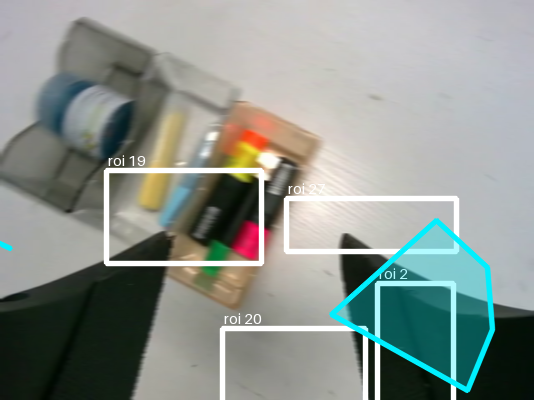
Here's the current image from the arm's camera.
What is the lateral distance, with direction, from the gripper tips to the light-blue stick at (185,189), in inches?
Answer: 3.0 inches left
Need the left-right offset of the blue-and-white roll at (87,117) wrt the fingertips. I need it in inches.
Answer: 5.8 inches left
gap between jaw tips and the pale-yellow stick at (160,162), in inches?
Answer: 8.7 inches
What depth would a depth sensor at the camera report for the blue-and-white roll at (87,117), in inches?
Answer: 10.9 inches
